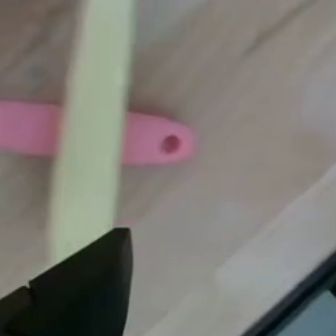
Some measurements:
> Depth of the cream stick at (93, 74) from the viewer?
Roughly 5.0 in
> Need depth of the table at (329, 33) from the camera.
Roughly 6.3 in
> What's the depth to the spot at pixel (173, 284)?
Roughly 7.1 in
